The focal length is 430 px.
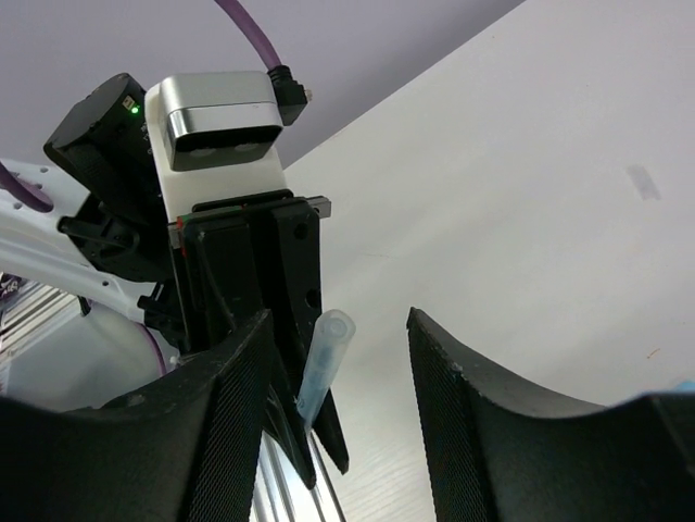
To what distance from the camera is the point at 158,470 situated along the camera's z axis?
0.196 feet

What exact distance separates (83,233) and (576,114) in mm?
535

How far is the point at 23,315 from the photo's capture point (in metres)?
0.796

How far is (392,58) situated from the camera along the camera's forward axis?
706 millimetres

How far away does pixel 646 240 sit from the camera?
399 millimetres

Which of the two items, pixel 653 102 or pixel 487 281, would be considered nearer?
pixel 487 281

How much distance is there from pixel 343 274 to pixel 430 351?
0.417m

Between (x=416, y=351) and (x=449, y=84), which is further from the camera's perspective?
(x=449, y=84)

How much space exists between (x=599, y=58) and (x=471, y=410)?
2.057 feet

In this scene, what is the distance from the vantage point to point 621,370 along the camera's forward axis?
353mm

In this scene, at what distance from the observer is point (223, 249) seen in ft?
0.585

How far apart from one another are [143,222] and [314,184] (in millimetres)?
395

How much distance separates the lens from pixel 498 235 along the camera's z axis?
468 mm

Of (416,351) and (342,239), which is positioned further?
(342,239)

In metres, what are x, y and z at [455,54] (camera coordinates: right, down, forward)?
(0.175, -0.329, 0.671)

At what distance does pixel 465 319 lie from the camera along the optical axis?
0.434 metres

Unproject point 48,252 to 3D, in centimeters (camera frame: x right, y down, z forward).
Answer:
(-27.1, -0.8, 38.3)

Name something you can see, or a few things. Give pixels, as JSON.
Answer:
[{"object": "capped marker", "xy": [324, 364]}]
